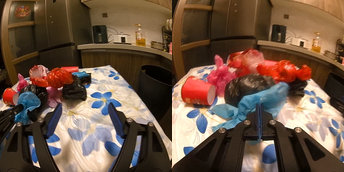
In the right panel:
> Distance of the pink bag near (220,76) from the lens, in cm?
19.8cm
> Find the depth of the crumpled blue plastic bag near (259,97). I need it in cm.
12.3cm
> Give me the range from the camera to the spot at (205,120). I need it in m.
0.138m
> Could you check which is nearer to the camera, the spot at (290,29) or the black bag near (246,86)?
the black bag near (246,86)
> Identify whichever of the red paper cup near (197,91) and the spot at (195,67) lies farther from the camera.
the spot at (195,67)
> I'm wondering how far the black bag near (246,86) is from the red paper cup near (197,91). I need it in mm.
117mm
